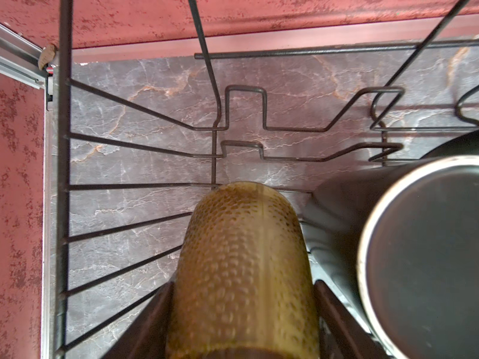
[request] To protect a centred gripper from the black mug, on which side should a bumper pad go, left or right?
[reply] right
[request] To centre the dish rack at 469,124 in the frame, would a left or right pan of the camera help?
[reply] right
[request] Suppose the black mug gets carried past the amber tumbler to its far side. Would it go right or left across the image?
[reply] left
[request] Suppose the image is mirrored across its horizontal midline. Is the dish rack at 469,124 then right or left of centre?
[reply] right
